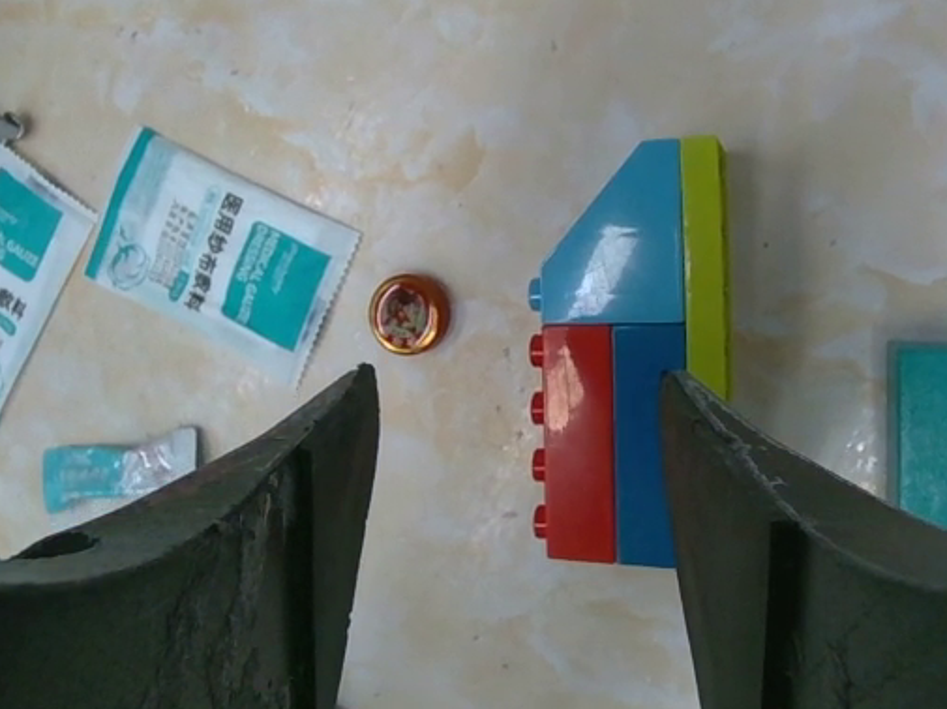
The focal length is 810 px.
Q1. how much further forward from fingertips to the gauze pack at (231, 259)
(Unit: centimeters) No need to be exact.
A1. 11 centimeters

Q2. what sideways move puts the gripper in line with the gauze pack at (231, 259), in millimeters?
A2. left 103 millimeters

